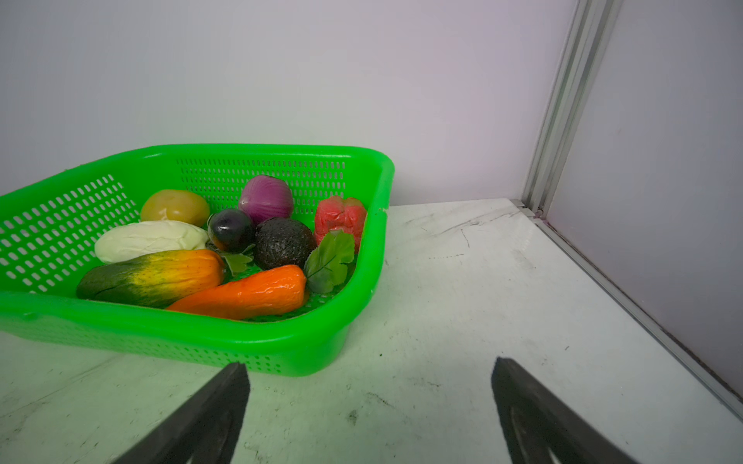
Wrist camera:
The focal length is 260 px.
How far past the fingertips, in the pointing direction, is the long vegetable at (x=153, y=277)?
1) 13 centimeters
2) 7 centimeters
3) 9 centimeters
1
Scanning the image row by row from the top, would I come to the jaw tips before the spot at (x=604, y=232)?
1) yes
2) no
2
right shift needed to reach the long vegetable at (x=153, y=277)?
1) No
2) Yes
1
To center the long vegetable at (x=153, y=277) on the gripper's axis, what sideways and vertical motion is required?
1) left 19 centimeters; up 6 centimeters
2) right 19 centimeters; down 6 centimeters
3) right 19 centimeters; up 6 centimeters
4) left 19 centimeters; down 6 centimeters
4
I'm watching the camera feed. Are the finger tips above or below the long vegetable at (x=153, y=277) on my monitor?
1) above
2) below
2
